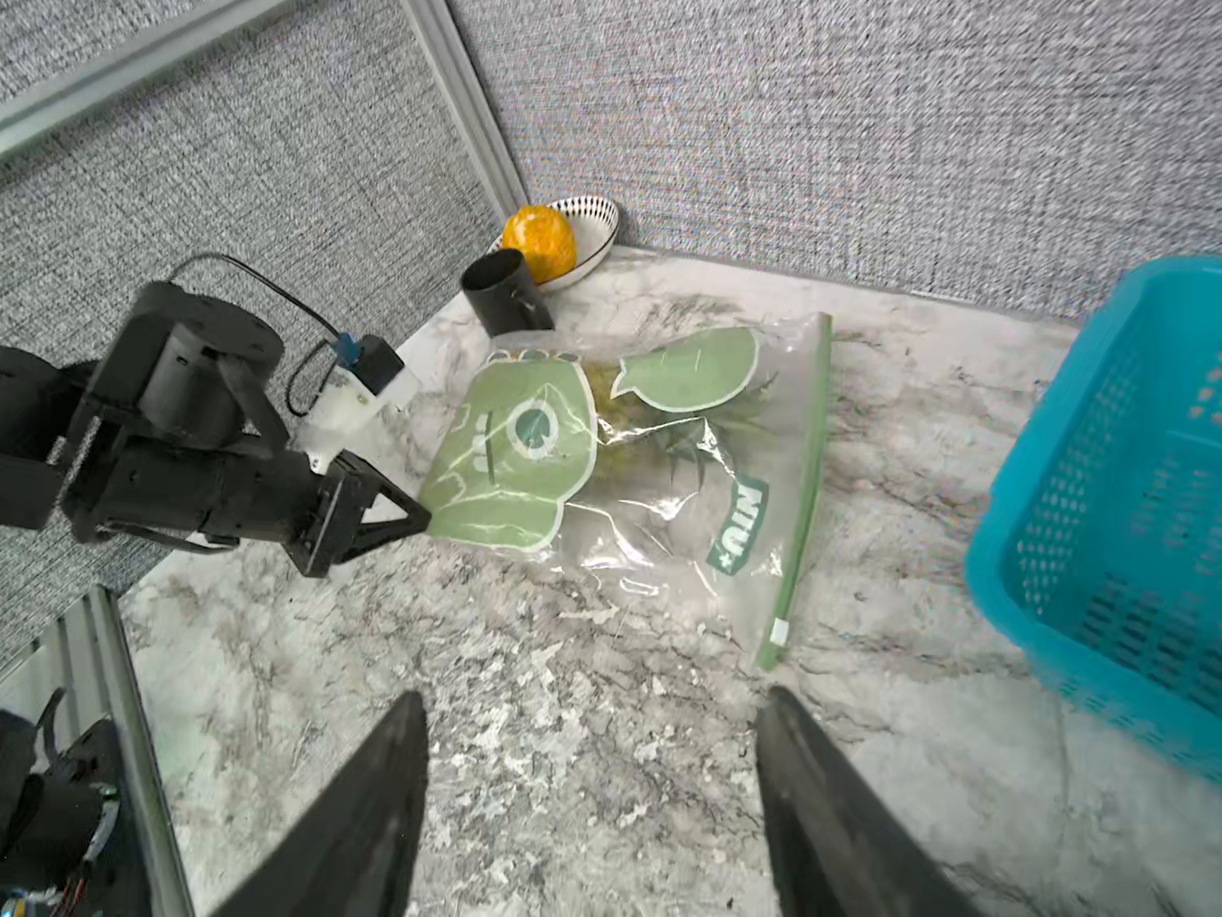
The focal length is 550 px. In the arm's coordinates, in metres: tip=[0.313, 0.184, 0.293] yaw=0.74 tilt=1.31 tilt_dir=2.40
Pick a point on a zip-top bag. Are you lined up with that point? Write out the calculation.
Zip-top bag: at (679, 520)
Where the gripper would land if it went straight down: below the image
Gap right in the image ~ -0.015 m
Gap up in the image ~ 0.215 m
Image right, in the arm's axes = (cos(yaw), sin(yaw)) = (cos(0.74), sin(0.74)) = (0.738, 0.674)
Image up, in the arm's axes = (-sin(yaw), cos(yaw)) = (-0.674, 0.738)
Move = gap right * image right + gap up * image up = -0.015 * (0.738, 0.674) + 0.215 * (-0.674, 0.738) = (-0.156, 0.149) m
Target = tip + move = (0.313, 0.184) + (-0.156, 0.149) = (0.157, 0.333) m
Distance to move = sqrt((-0.156)**2 + 0.149**2) = 0.216 m
Lined up (within 0.02 m)? 0.216 >= 0.02, so no
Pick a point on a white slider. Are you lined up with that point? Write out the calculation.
White slider: at (780, 632)
Where the gripper would land if it went straight down: below the image
Gap right in the image ~ 0.037 m
Gap up in the image ~ 0.142 m
Image right, in the arm's axes = (cos(yaw), sin(yaw)) = (cos(0.74), sin(0.74)) = (0.738, 0.674)
Image up, in the arm's axes = (-sin(yaw), cos(yaw)) = (-0.674, 0.738)
Move = gap right * image right + gap up * image up = 0.037 * (0.738, 0.674) + 0.142 * (-0.674, 0.738) = (-0.068, 0.130) m
Target = tip + move = (0.313, 0.184) + (-0.068, 0.130) = (0.245, 0.314) m
Distance to move = sqrt((-0.068)**2 + 0.130**2) = 0.147 m
Lined up (within 0.02 m)? 0.147 >= 0.02, so no
